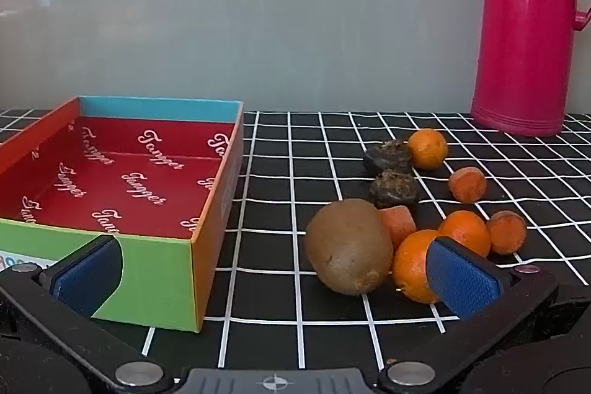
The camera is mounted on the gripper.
Does the open cardboard box at (103,179) need to be pushed right or left to be horizontally centred in the photo?
Right
State whether the open cardboard box at (103,179) lies to the right or left of the brown kiwi as seen in the image.
Left
Looking at the open cardboard box at (103,179), would the brown kiwi have to come closer to the camera or go farther from it to end up there?
Farther
Is the brown kiwi less than 3 cm in width?
No
With respect to the picture, does the brown kiwi head down or up to reach the open cardboard box at (103,179)?
Up
